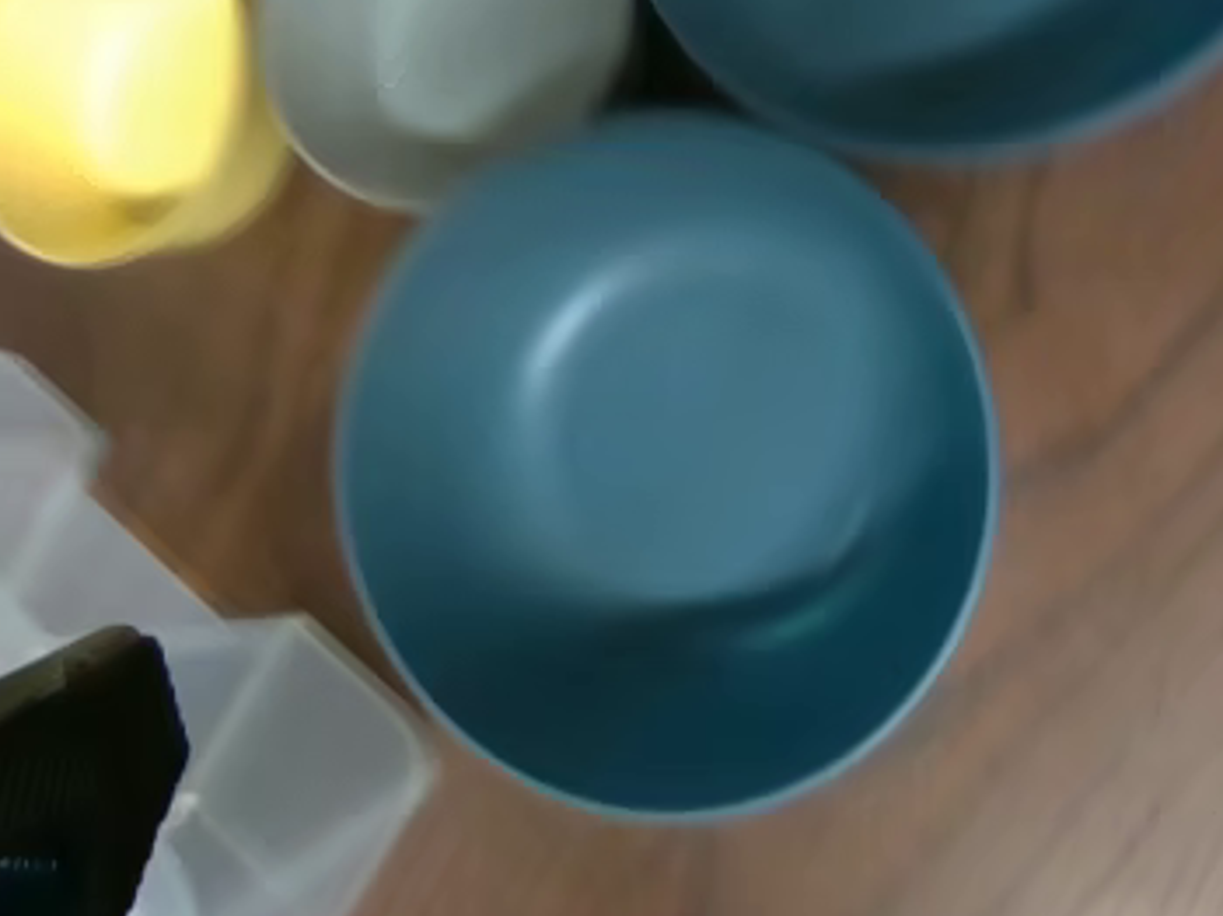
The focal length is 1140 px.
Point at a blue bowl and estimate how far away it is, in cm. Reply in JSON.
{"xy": [669, 459], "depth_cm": 33.0}
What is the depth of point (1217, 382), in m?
0.28
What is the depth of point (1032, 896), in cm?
29.5
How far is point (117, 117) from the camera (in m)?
0.40
